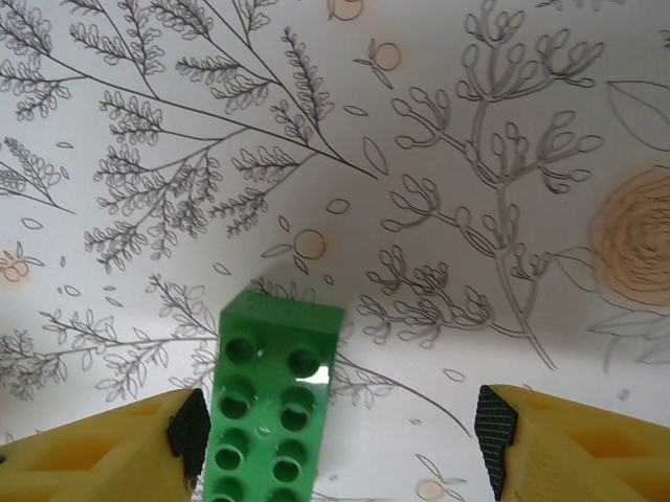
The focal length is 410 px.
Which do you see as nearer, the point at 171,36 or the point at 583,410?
the point at 583,410

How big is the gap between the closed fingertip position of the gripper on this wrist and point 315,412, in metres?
0.017

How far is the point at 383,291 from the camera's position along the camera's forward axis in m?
0.120

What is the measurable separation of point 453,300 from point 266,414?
6.1 cm

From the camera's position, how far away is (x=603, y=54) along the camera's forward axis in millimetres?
103

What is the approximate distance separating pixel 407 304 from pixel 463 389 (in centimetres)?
3.2

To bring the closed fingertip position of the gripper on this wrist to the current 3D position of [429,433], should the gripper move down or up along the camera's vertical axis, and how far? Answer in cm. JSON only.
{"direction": "down", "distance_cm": 2.2}

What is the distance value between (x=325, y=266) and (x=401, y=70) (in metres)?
0.057

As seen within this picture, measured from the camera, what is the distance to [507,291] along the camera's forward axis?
4.61 inches

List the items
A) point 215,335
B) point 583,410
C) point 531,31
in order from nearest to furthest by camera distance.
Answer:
point 583,410 → point 531,31 → point 215,335

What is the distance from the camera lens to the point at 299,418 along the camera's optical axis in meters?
0.109

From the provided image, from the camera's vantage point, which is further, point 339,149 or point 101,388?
point 101,388

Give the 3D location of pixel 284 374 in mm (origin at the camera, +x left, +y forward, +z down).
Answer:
(14, 106, 32)

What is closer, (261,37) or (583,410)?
(583,410)

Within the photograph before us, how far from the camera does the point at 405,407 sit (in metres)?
0.127

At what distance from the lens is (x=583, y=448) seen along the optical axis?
0.070 m

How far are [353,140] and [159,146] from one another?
0.056 metres

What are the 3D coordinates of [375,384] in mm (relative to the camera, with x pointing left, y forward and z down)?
(-12, 126, 41)

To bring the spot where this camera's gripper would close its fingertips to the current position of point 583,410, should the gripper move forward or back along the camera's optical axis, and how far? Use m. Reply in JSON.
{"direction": "back", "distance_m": 0.018}

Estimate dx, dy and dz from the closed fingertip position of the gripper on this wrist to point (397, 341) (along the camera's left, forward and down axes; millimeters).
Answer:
(-17, 30, -8)

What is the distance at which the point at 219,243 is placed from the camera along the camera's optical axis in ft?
0.398

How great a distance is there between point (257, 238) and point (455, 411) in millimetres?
81

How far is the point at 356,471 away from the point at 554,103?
0.125 metres

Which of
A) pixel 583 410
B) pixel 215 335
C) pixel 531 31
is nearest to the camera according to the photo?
pixel 583 410

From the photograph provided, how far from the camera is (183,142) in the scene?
116mm

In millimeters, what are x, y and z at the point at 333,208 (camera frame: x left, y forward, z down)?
(1, 116, -12)

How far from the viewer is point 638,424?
70 mm
